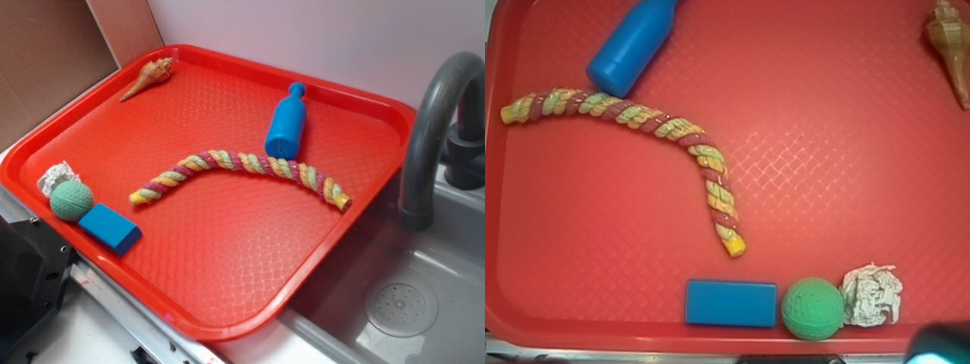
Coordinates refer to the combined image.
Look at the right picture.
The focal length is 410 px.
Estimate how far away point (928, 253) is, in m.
0.32
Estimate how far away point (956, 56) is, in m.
0.34
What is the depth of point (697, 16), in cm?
34.3
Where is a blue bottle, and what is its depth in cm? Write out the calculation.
Location: (636, 33)
Endpoints: (624, 17), (662, 45)
Size in pixels = √((662 - 624)² + (45 - 17)²) = 47 px
True size ≈ 3.5 cm
Distance from the camera = focal length × true size / size in pixels = 410 × 3.5 / 47 = 30.5 cm
